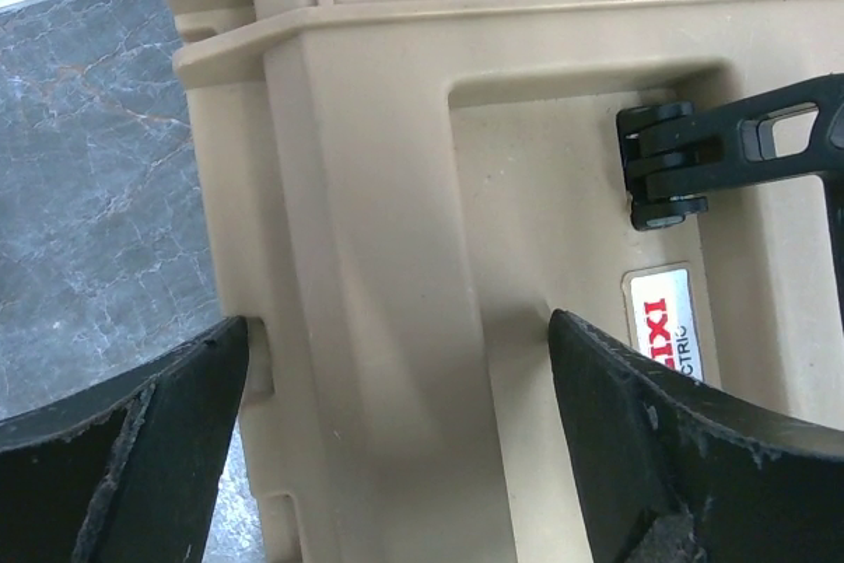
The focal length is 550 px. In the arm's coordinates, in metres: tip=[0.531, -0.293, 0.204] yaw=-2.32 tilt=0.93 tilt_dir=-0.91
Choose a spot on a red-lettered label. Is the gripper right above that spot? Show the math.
Red-lettered label: pixel (662, 325)
Spot straight below the gripper: (397, 328)
Error right in the image ≈ 0.085 m
Error up in the image ≈ -0.002 m
Image right, in the arm's axes = (cos(yaw), sin(yaw)) = (cos(-2.32), sin(-2.32)) = (-0.681, -0.732)
Image up, in the arm's axes = (-sin(yaw), cos(yaw)) = (0.732, -0.681)
Move = error right × image right + error up × image up = 0.085 × (-0.681, -0.732) + (-0.002) × (0.732, -0.681) = (-0.059, -0.061) m
Goal = tip + move = (0.531, -0.293) + (-0.059, -0.061) = (0.472, -0.354) m
Length of the move = √((-0.059)² + (-0.061)²) = 0.085 m
Lined up (within 0.02 m)? 0.085 ≥ 0.02, so no
